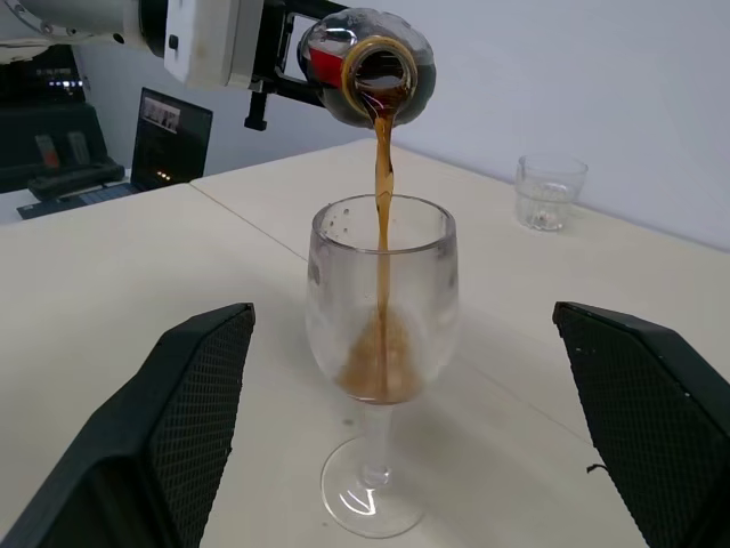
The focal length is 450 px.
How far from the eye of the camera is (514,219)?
0.576 meters

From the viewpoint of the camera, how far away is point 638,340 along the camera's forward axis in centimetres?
7.4

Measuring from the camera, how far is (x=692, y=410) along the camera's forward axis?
0.062 m

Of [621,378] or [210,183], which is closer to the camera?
[621,378]

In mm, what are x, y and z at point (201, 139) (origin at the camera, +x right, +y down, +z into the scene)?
(-309, -261, 864)

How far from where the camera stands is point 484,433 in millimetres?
287

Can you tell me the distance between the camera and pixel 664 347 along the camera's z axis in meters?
0.072

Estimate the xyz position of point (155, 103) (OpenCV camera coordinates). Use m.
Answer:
(-0.414, -0.346, 0.898)

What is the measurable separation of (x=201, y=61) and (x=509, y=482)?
27.0 centimetres

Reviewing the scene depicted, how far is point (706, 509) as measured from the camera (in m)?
0.061

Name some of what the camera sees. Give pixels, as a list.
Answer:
- dark brown-red drink (384, 184)
- short clear tumbler (548, 192)
- rounded bowl (382, 344)

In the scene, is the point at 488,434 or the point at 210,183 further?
the point at 210,183

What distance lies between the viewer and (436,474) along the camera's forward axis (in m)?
0.261

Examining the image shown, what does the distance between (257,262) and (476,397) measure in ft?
0.857

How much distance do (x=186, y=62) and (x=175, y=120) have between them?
77.9 centimetres

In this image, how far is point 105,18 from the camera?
0.733 feet

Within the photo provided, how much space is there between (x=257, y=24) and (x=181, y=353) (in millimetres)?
173
